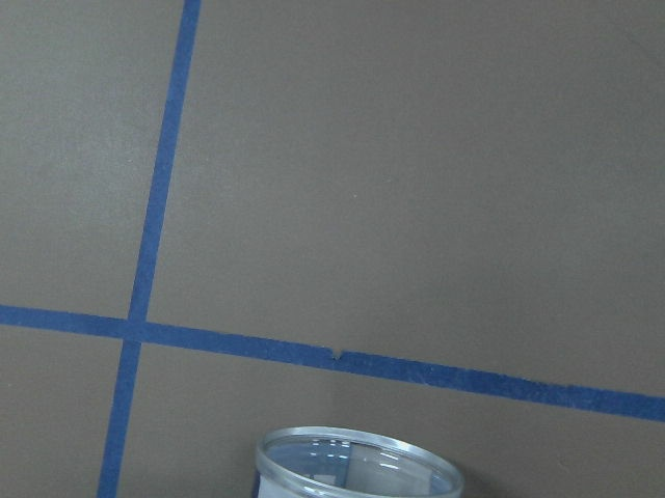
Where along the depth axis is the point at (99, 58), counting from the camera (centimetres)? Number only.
27.1
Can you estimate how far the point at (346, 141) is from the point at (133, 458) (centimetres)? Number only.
18.8
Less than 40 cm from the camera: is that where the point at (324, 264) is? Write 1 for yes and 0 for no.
1
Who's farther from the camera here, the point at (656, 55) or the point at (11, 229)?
point at (11, 229)
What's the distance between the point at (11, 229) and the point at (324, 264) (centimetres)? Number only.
17.6
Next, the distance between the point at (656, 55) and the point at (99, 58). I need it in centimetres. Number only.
28.8
